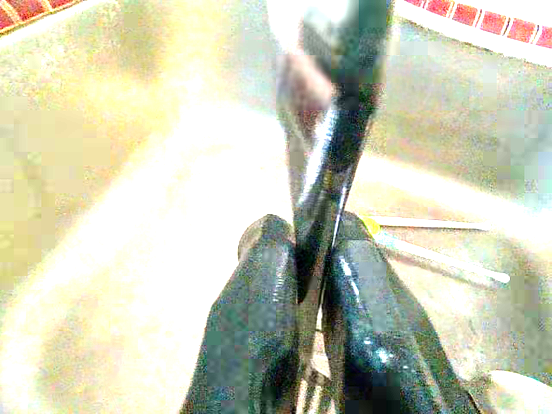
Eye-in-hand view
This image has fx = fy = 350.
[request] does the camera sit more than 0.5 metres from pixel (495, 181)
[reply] No
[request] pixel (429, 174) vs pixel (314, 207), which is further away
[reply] Pixel (429, 174)
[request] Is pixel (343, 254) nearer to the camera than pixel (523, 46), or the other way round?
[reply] Pixel (343, 254)
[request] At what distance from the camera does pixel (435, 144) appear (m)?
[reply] 0.295 metres
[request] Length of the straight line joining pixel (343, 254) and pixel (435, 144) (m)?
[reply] 0.261 metres
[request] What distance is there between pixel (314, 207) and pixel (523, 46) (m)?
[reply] 0.240 metres
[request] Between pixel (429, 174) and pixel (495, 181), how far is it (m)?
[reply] 0.053 metres
